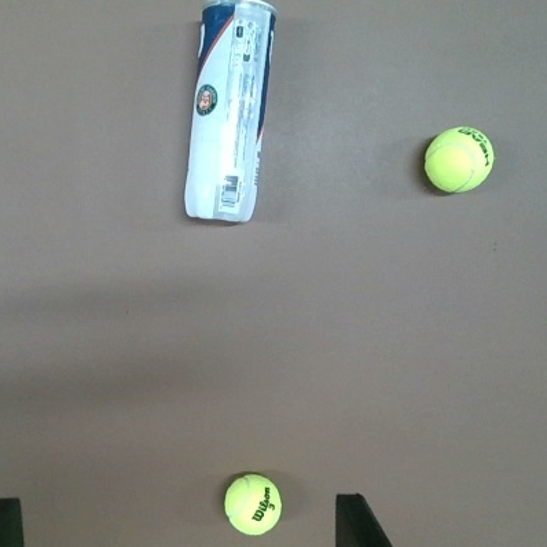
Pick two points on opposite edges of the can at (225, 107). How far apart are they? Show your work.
Actual span ~ 7.0 cm
Edges: (194, 104), (264, 112)
Span in pixels = sqrt((264 - 194)**2 + (112 - 104)**2) = 70 px
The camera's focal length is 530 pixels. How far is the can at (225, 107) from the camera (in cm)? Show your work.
Distance from the camera = focal length * actual span / span in pixels = 530 * 7.0 / 70 = 53.0 cm
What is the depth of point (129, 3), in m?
0.568
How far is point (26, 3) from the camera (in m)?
0.569
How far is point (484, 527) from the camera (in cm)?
67.0
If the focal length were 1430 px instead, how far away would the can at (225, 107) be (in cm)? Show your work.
Distance from the camera = focal length * actual span / span in pixels = 1430 * 7.0 / 70 = 143.0 cm
